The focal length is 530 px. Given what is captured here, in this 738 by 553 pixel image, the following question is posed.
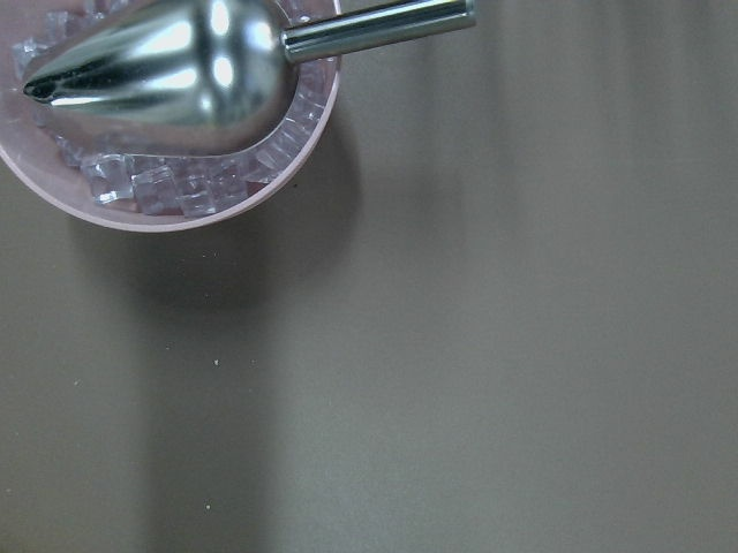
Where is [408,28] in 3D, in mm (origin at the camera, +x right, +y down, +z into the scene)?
(18, -119, 256)

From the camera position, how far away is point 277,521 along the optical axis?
0.362m

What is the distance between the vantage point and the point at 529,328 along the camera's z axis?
366 mm

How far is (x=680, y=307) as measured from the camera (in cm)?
36.6

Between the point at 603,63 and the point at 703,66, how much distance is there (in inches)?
2.77

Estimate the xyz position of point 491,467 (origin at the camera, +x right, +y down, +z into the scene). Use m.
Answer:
(0.083, 0.131, 0.363)

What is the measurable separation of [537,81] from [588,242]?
11.8cm

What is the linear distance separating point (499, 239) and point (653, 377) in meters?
0.141

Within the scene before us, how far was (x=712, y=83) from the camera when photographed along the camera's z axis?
0.370 meters

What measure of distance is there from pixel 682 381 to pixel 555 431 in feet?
0.307

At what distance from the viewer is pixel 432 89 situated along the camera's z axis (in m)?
0.372

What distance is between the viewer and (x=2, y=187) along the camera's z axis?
372 mm

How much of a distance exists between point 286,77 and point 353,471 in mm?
254

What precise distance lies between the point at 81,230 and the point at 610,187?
36.8 centimetres

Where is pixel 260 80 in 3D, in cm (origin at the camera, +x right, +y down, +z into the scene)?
(-5.5, -9.7, 26.6)

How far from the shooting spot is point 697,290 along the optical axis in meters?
0.366

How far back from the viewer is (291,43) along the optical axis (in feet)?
0.868

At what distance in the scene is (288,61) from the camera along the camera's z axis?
0.269 m
